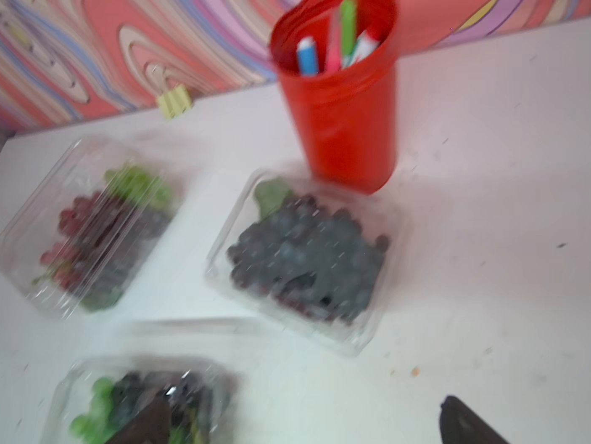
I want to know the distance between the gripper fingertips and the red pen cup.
Roughly 21.5 cm.
